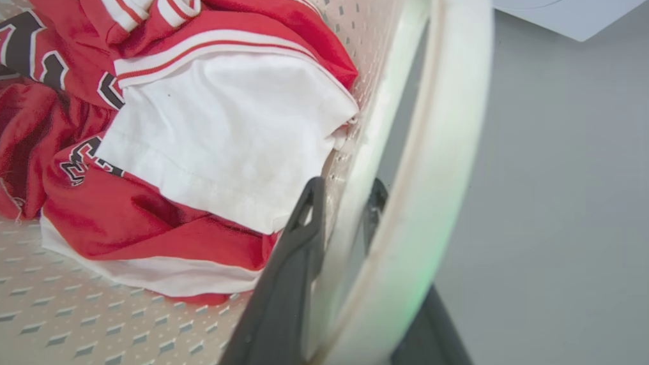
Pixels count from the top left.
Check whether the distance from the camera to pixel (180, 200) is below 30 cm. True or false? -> True
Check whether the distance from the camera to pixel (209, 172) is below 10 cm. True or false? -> False
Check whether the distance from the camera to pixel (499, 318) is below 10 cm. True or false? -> False
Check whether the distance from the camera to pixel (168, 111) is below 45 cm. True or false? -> True
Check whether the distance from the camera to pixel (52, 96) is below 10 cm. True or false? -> False
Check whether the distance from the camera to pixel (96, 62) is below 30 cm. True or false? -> True
